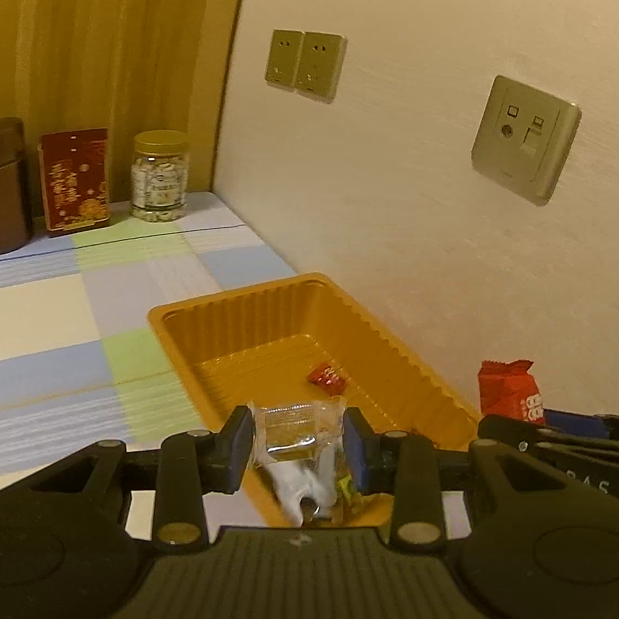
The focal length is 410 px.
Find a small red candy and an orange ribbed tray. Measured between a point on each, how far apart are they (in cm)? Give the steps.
Small red candy: at (327, 378), depth ≈ 41.2 cm
Orange ribbed tray: at (255, 321), depth ≈ 43.8 cm
Gap in the image plane ≈ 9.4 cm
Depth gap = 43.8 − 41.2 = 2.6 cm
Straight-line distance = √(gap in the image plane² + depth gap²) = √(9.4² + 2.6²) = 9.8 cm
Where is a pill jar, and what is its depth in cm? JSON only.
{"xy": [159, 175], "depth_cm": 59.8}
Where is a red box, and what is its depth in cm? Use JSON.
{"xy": [76, 181], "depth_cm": 52.7}
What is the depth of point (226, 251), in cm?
61.1
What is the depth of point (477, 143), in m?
0.318
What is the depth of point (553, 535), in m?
0.052
